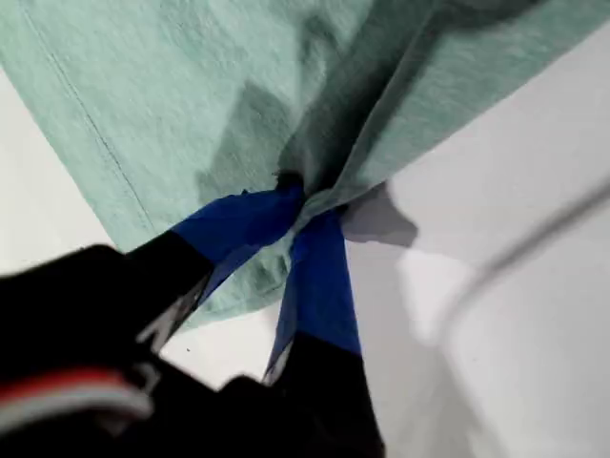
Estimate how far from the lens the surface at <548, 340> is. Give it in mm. The surface at <548, 340> has a depth from the camera of 127 mm.
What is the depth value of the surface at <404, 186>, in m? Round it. The range from the camera to the surface at <404, 186> is 0.13 m.
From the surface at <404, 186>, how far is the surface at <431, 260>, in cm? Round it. The vector from the surface at <404, 186> to the surface at <431, 260> has a length of 2 cm.
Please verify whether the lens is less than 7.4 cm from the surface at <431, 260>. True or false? False.
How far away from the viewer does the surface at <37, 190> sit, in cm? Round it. The surface at <37, 190> is at a depth of 20 cm.
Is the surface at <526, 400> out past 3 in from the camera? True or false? True.
